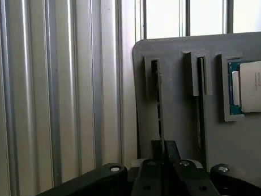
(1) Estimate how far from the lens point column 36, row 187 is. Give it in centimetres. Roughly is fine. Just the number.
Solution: 22
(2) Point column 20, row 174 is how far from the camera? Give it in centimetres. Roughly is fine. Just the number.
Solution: 22
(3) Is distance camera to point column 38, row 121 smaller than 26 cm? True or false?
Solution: True.
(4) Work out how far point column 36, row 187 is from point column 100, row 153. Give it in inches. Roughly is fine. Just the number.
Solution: 3
